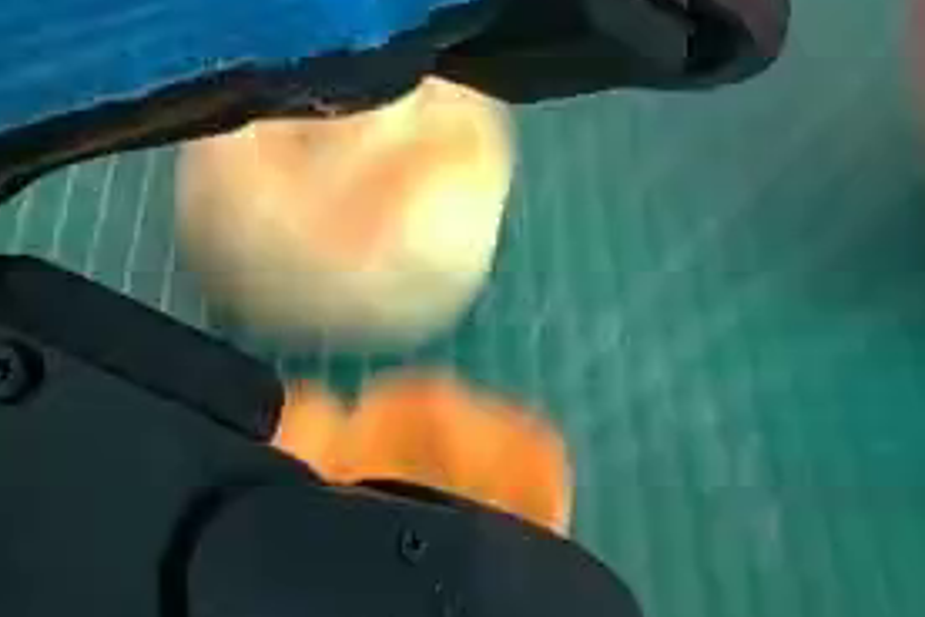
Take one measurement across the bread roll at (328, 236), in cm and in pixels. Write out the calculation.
Physical span ≈ 7.4 cm
Edges: (191, 271), (506, 192)
Apparent span = √((506 - 191)² + (271 - 192)²) = 325 px
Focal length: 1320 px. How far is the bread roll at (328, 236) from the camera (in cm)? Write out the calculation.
Distance = focal length · physical span / apparent span = 1320 · 7.4 / 325 = 30.1 cm
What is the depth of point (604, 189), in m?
0.348
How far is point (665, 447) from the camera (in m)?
0.296
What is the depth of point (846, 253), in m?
0.340
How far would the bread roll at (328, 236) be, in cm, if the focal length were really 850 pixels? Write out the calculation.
Distance = focal length · physical span / apparent span = 850 · 7.4 / 325 = 19.4 cm
